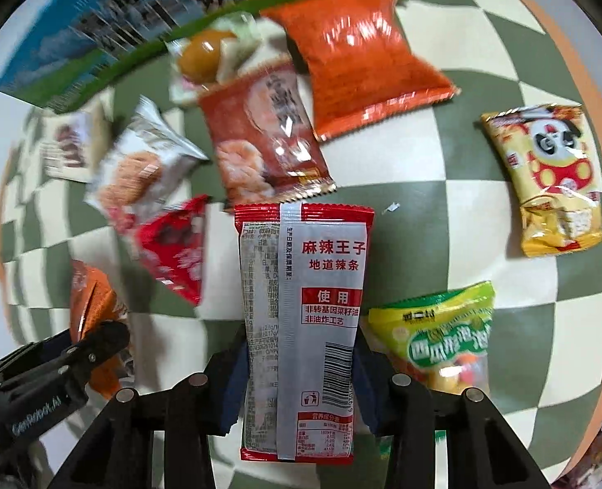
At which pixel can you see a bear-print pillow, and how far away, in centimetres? No bear-print pillow in view.
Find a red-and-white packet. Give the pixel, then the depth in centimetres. (301, 315), 9.3 cm
